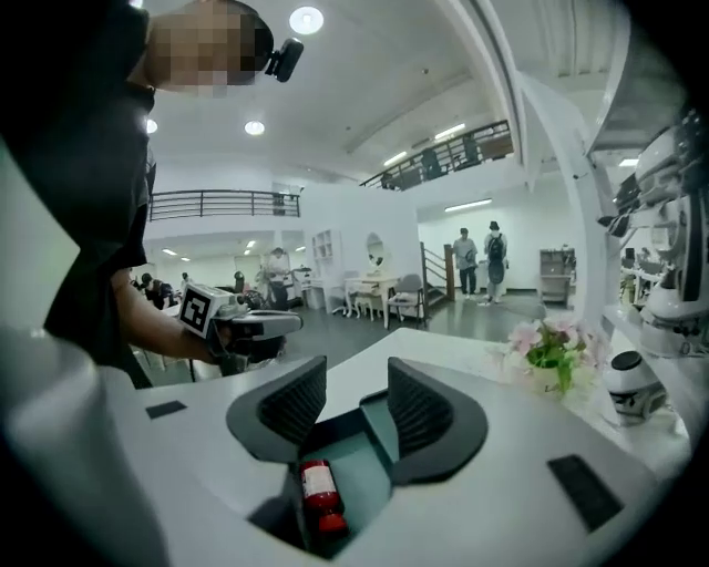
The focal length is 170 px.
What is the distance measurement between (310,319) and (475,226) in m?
4.665

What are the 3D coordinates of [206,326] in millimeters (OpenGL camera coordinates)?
(-214, -67, -189)

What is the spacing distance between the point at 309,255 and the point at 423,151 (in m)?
4.178

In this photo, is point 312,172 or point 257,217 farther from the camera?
point 312,172

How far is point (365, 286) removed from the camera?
8.895ft

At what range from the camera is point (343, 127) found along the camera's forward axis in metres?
4.382

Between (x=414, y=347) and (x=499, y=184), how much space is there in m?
4.038

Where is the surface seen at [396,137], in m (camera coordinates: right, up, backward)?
(1.464, 5.174, -4.947)

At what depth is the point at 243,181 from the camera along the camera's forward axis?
4.341 meters

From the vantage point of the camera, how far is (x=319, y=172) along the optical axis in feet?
20.286

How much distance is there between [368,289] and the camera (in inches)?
104.16

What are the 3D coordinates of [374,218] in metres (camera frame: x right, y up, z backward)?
(0.348, 1.109, -2.928)

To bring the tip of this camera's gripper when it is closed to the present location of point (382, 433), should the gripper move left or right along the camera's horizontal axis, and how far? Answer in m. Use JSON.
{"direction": "right", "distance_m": 0.046}

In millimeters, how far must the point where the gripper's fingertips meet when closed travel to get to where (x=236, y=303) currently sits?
242

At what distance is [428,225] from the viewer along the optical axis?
15.319 ft

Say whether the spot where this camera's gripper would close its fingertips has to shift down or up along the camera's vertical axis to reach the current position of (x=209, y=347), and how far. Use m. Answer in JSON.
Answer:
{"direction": "down", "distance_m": 0.045}

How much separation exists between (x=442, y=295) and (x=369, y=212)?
92.36 inches

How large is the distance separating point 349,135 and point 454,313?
6303 millimetres

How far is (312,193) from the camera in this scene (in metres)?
4.410

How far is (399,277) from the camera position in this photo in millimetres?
2705

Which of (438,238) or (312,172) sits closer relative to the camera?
(438,238)

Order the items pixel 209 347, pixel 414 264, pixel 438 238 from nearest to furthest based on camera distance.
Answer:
pixel 209 347 → pixel 414 264 → pixel 438 238

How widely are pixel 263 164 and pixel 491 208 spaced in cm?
713.3

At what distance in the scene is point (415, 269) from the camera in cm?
249.2

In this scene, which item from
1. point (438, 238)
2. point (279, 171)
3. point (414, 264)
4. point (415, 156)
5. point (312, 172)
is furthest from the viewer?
point (312, 172)

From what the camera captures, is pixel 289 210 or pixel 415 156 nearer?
pixel 415 156

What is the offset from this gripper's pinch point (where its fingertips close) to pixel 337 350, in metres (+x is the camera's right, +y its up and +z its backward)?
(-0.234, -0.872, -1.979)
